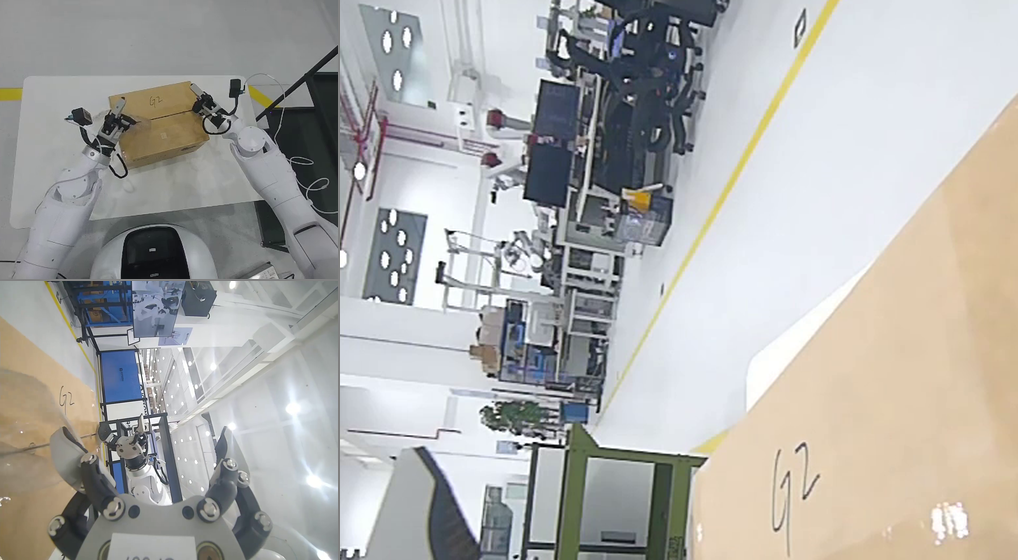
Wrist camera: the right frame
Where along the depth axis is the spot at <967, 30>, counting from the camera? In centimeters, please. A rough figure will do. 153 centimeters
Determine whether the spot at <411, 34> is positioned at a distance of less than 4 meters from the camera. no
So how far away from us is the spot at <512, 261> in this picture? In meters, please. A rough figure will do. 5.45 meters
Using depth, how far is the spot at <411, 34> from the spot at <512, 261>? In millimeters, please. 2469 millimeters
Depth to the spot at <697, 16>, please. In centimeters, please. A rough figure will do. 371 centimeters
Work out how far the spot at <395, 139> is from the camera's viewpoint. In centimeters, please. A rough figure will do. 646 centimeters
